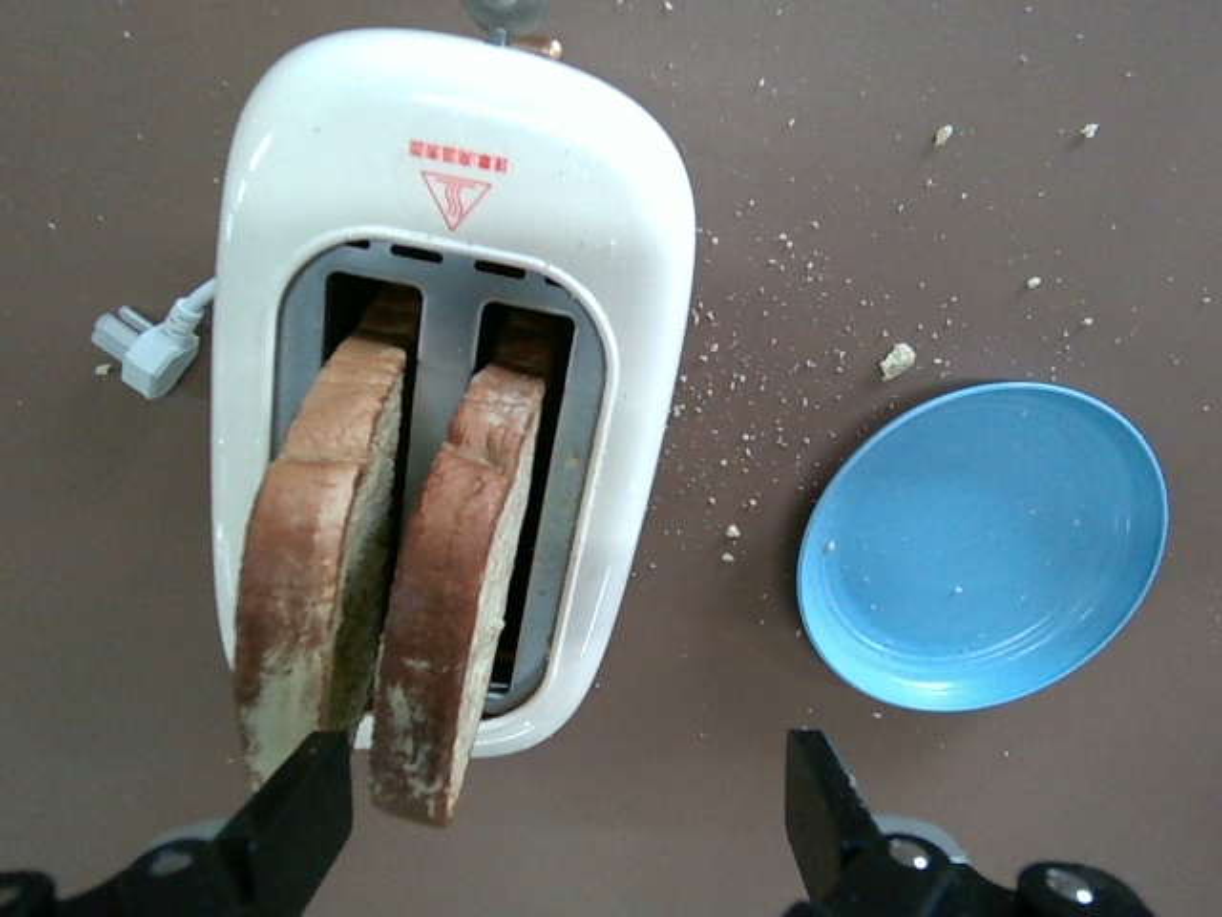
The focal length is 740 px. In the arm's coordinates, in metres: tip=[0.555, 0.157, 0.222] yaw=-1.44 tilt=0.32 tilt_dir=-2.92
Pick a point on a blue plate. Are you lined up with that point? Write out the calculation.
Blue plate: pixel (982, 545)
Going straight down, the gripper lands at: (576, 584)
Offset right in the picture: about 0.218 m
Offset up in the picture: about -0.084 m, ignoring height (the point only appears above the landing spot because of the viewpoint)
Picture right, in the arm's axes = (cos(yaw), sin(yaw)) = (cos(-1.44), sin(-1.44)) = (0.130, -0.991)
Picture up, in the arm's axes = (-sin(yaw), cos(yaw)) = (0.991, 0.130)
Move = offset right * picture right + offset up * picture up = 0.218 * (0.130, -0.991) + (-0.084) * (0.991, 0.130) = (-0.055, -0.227) m
New position = tip + move = (0.555, 0.157) + (-0.055, -0.227) = (0.500, -0.070) m
Length of the move = sqrt((-0.055)^2 + (-0.227)^2) = 0.234 m
Lined up (within 0.02 m)? 0.234 >= 0.02, so no
